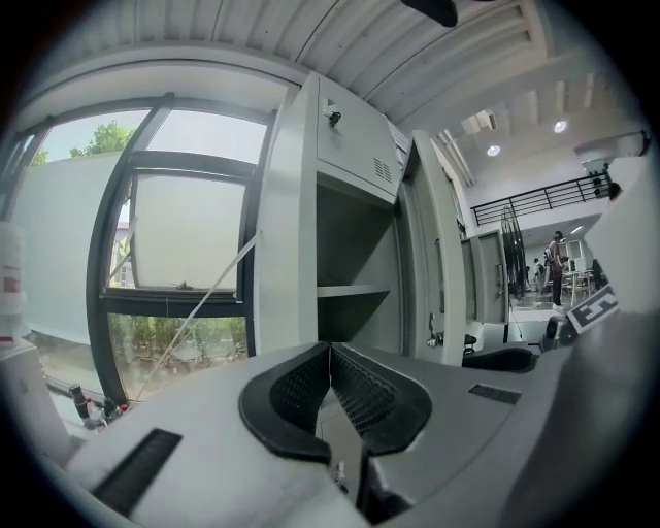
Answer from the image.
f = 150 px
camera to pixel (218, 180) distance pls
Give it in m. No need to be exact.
0.82
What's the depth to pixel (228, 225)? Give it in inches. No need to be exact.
33
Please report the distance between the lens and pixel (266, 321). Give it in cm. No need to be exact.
41
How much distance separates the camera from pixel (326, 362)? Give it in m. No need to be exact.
0.10
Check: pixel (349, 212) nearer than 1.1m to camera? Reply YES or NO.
YES
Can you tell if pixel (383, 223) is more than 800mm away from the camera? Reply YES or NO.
NO
